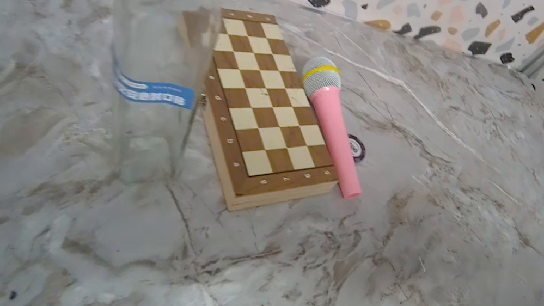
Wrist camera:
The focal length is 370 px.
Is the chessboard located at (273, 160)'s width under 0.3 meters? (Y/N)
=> Y
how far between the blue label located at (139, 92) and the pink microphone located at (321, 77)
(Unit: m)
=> I get 0.251 meters.
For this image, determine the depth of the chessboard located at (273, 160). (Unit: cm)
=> The depth is 37.7 centimeters.
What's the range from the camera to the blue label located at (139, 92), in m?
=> That's 0.237 meters.
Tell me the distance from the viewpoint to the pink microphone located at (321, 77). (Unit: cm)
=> It's roughly 45.3 centimeters from the lens.
